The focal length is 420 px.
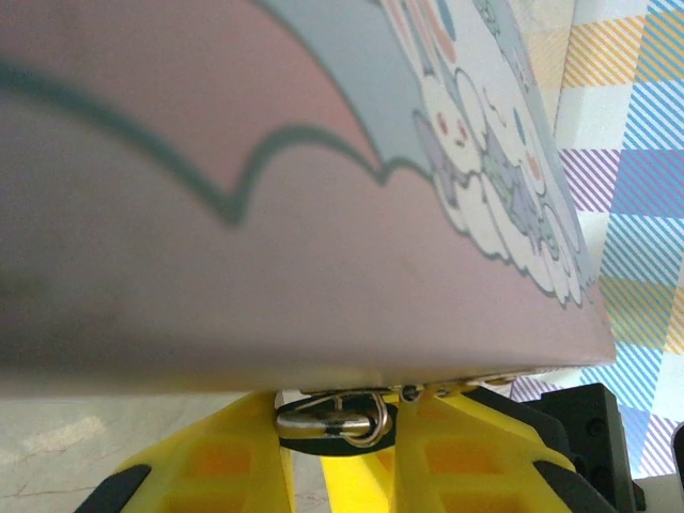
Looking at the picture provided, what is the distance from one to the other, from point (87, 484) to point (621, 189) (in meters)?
0.669

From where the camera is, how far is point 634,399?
571mm

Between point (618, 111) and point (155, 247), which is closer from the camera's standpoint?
point (155, 247)

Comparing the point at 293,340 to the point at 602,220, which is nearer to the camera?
the point at 293,340

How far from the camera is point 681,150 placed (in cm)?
53.4

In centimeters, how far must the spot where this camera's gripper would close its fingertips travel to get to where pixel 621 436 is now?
11.2

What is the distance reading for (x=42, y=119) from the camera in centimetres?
2.9

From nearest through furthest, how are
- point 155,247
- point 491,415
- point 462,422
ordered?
point 155,247, point 462,422, point 491,415

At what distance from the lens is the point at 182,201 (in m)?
0.034

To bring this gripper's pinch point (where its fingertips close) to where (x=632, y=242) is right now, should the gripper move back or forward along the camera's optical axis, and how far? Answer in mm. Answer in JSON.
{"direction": "forward", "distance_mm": 475}

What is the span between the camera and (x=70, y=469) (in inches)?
5.03

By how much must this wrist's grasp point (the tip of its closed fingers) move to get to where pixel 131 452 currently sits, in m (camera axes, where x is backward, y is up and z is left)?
(-0.051, -0.032, 0.071)

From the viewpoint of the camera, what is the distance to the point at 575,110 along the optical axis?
60.5 cm

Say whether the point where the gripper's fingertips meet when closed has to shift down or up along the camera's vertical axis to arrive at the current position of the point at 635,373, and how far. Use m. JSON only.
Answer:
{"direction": "down", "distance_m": 0.124}

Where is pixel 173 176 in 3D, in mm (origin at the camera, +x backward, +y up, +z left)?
(-34, 7, 13)

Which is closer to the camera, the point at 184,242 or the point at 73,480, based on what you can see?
the point at 184,242

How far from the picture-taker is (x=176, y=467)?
6.2 centimetres

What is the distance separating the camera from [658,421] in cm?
55.6

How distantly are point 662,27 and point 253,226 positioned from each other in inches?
28.70

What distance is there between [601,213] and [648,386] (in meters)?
0.243

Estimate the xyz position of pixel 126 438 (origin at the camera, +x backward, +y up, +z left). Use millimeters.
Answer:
(-141, -61, 71)

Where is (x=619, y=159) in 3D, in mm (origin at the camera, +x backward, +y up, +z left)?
(-574, 136, -392)

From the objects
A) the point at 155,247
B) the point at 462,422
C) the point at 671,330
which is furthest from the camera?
the point at 671,330

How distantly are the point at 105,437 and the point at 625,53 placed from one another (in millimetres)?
722

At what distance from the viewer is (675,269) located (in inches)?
21.28

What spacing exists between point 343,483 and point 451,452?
54 millimetres

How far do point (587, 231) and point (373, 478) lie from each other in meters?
0.618
